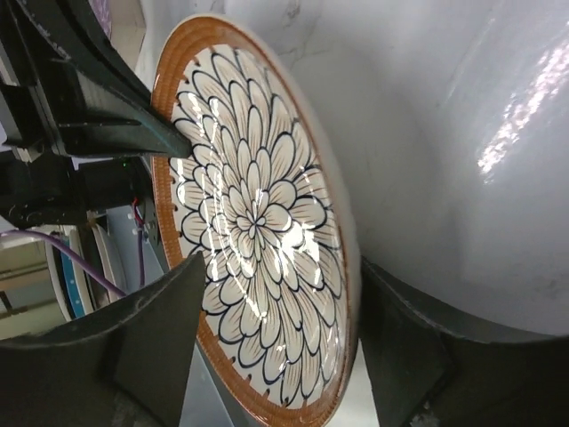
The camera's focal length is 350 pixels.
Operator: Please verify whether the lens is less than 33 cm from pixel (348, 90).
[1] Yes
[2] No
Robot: 1
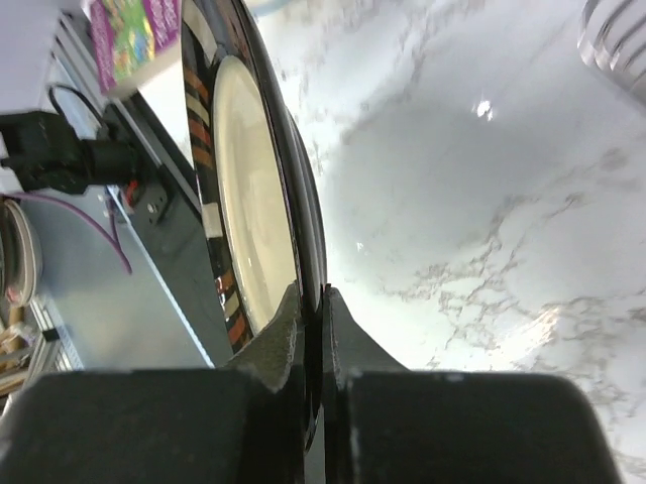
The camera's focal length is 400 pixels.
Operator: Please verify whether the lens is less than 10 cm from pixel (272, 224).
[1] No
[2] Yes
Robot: 1
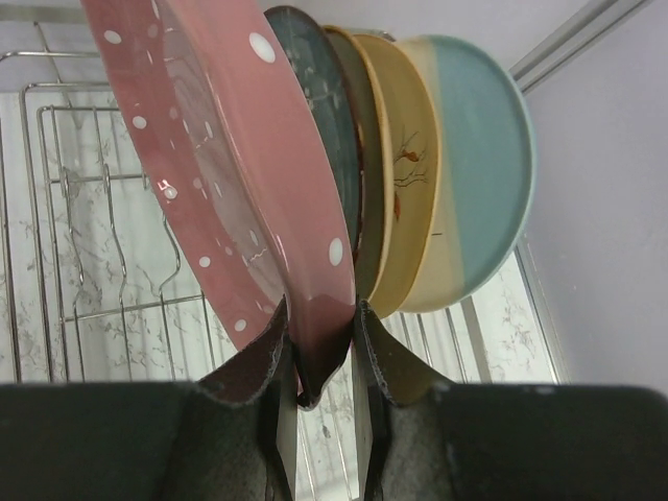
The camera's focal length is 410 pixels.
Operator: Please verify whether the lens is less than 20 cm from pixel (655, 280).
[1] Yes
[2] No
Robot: 2
